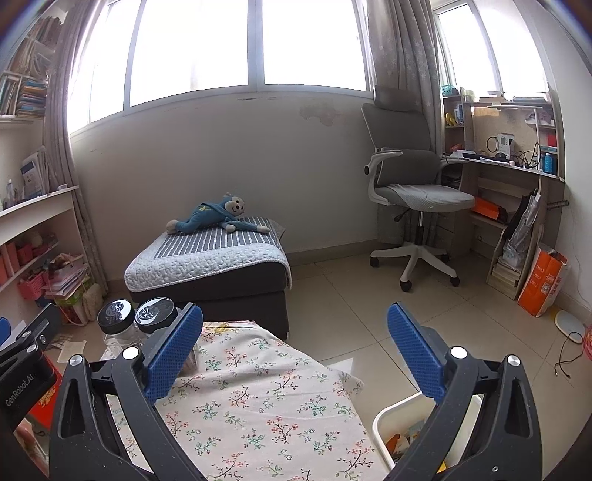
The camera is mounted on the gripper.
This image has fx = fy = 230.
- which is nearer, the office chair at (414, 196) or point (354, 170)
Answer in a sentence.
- Out of the office chair at (414, 196) and point (354, 170), closest to the camera is the office chair at (414, 196).
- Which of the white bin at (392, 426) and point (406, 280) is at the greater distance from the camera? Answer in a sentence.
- Of the white bin at (392, 426) and point (406, 280), the one sitting further away is point (406, 280).
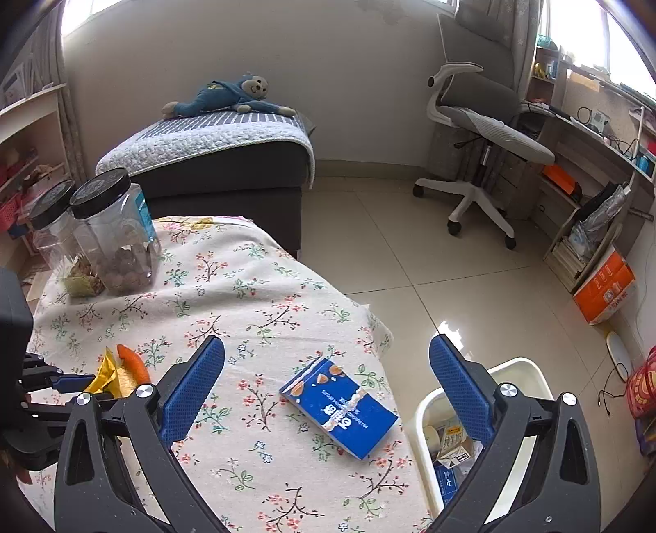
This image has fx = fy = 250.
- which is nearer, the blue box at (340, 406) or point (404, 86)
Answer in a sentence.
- Out of the blue box at (340, 406) and point (404, 86), closest to the camera is the blue box at (340, 406).
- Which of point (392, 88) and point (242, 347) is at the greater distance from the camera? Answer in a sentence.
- Of point (392, 88) and point (242, 347), the one sitting further away is point (392, 88).
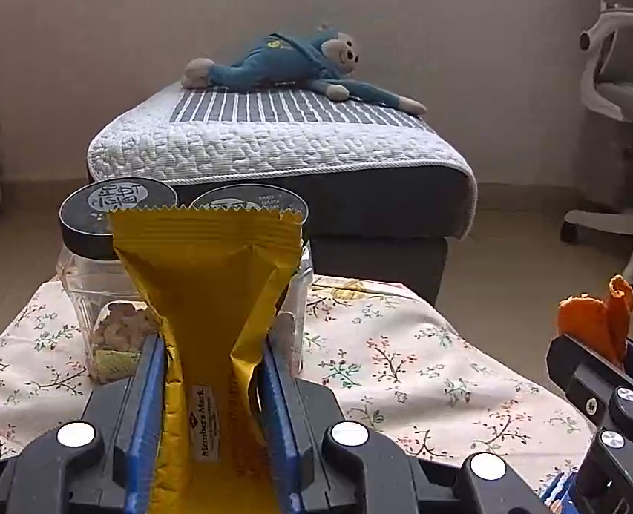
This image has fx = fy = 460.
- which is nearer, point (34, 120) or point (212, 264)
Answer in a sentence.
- Out of point (34, 120) and point (212, 264), closest to the camera is point (212, 264).
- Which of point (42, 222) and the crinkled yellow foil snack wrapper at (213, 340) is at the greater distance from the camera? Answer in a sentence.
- Of point (42, 222) and the crinkled yellow foil snack wrapper at (213, 340), the one sitting further away is point (42, 222).
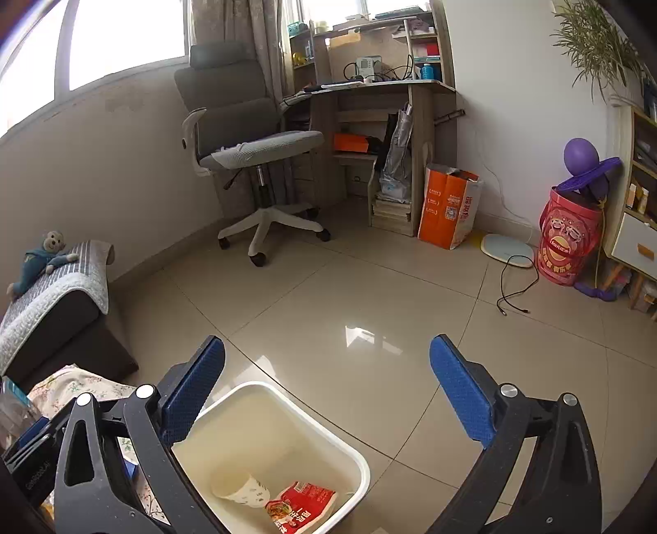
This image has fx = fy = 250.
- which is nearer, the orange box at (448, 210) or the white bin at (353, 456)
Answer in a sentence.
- Out of the orange box at (448, 210) and the white bin at (353, 456), closest to the camera is the white bin.
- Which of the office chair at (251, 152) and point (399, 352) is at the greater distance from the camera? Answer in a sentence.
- Of the office chair at (251, 152) and point (399, 352), the one sitting further away is the office chair at (251, 152).
